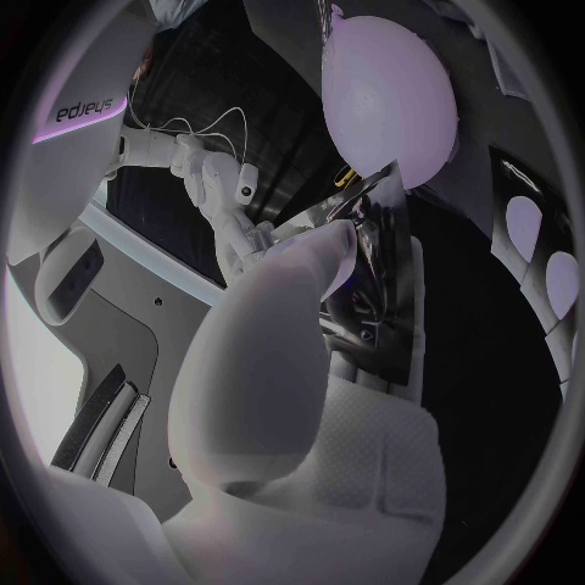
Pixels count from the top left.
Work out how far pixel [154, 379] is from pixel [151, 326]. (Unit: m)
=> 0.372 m.
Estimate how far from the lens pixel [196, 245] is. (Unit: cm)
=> 147.6 cm.
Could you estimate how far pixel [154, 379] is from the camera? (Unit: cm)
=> 97.3 cm.
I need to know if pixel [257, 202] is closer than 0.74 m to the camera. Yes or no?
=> No.
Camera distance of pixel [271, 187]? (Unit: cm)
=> 121.9 cm.
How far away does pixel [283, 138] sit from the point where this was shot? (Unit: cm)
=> 99.2 cm.
